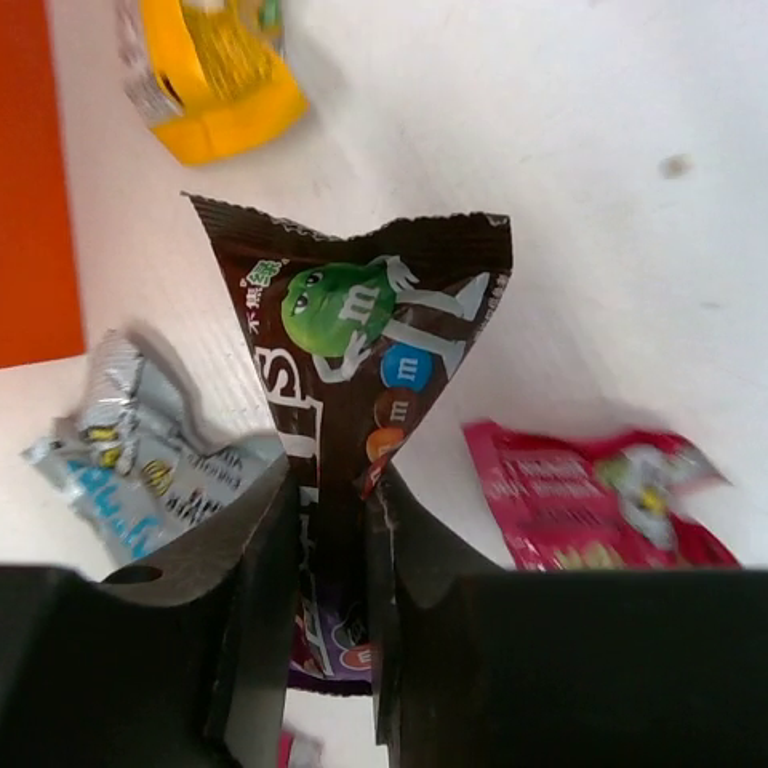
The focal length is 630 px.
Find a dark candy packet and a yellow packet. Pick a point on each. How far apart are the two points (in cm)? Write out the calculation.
Dark candy packet: at (359, 327), depth ≈ 11.0 cm
Yellow packet: at (210, 84), depth ≈ 18.0 cm
Offset in the image plane ≈ 8.9 cm
Depth offset = 18.0 - 11.0 = 7.0 cm
Distance = √(offset in the image plane² + depth offset²) = √(8.9² + 7.0²) = 11.3 cm
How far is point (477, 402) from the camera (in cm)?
21.0
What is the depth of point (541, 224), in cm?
19.9
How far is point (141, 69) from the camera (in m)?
0.185
